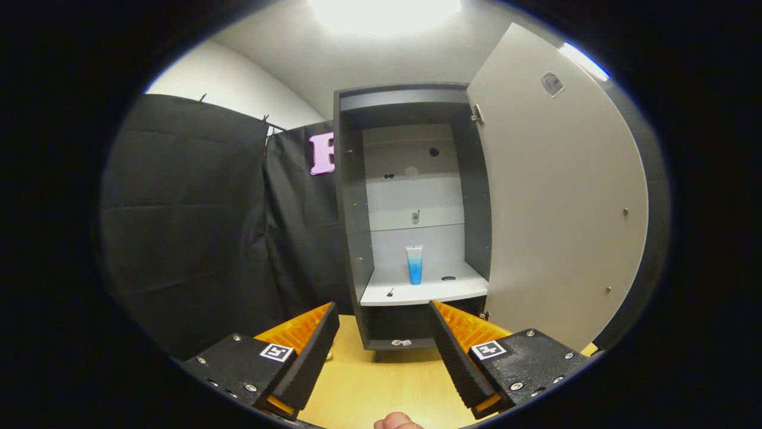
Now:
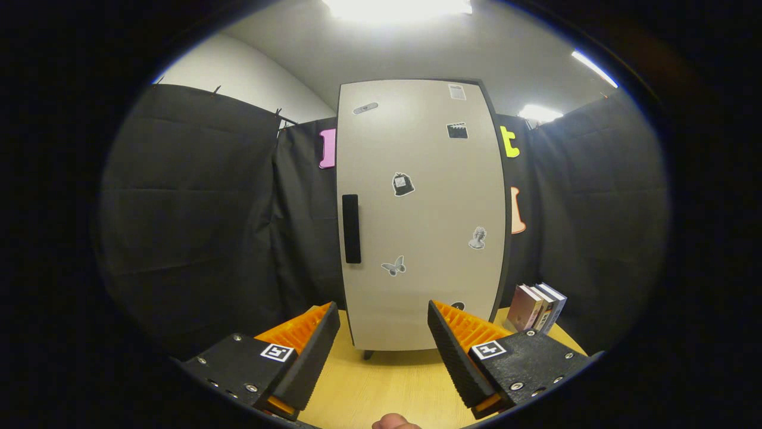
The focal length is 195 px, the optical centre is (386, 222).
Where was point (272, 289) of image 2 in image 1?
[273, 299]
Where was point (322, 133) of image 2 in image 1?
[312, 139]
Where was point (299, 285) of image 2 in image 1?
[299, 292]
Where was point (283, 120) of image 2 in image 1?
[271, 127]
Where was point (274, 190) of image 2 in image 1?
[266, 199]
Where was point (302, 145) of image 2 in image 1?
[291, 151]
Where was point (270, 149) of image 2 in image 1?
[260, 157]
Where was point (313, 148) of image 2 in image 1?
[303, 154]
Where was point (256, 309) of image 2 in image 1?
[259, 321]
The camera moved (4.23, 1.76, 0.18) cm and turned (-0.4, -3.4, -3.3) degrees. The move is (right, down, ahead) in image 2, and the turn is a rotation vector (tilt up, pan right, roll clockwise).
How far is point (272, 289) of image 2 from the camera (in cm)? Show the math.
In image 1: (273, 299)
Lens distortion: too large to triangulate
Estimated depth ≈ 93.8 cm
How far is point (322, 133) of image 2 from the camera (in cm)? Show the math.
In image 1: (312, 139)
Lens distortion: too large to triangulate
Estimated depth ≈ 112.7 cm
